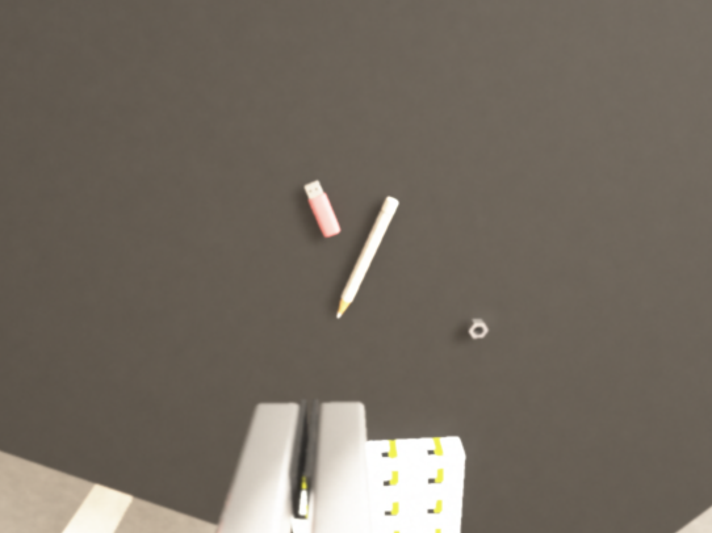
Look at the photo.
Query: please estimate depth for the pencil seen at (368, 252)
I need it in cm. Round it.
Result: 33 cm
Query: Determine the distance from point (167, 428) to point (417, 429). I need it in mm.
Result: 282 mm
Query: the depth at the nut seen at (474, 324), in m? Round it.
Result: 0.36 m
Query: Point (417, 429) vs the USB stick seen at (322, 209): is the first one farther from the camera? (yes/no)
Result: yes
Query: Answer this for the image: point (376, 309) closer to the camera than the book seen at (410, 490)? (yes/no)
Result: yes
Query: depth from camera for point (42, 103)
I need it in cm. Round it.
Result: 28 cm
